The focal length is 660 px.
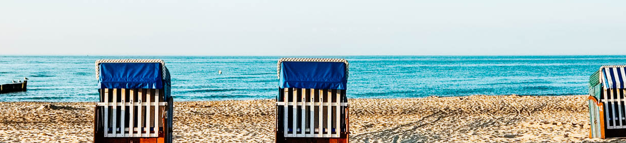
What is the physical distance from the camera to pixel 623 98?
11925 millimetres

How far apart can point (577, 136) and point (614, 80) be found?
1617mm

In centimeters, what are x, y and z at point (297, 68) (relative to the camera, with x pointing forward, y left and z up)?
(974, 23, 5)

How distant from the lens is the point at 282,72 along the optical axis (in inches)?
384

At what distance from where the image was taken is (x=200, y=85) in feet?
161

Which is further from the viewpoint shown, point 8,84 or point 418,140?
point 8,84

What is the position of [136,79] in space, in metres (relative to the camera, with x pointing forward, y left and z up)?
(9.78, 2.65, -0.12)

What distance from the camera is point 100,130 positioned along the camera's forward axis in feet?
32.9

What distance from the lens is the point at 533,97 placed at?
27.2 meters

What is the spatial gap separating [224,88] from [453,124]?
30245mm

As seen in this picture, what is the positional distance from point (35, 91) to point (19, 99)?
818 centimetres

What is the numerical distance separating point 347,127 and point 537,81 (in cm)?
4867

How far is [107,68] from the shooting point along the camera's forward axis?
979 cm

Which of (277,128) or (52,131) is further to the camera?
(52,131)

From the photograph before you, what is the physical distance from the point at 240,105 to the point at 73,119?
6.86m

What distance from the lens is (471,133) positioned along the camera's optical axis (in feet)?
46.8

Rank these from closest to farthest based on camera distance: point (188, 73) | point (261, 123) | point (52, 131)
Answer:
point (52, 131), point (261, 123), point (188, 73)

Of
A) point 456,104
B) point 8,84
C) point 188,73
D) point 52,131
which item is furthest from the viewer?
point 188,73

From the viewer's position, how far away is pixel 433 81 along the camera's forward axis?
55710mm

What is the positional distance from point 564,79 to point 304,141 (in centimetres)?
5481

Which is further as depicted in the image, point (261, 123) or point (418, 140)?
point (261, 123)

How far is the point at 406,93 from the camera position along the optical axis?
41.3 m

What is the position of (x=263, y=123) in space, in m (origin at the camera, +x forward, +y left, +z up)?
(17.31, 1.32, -1.37)
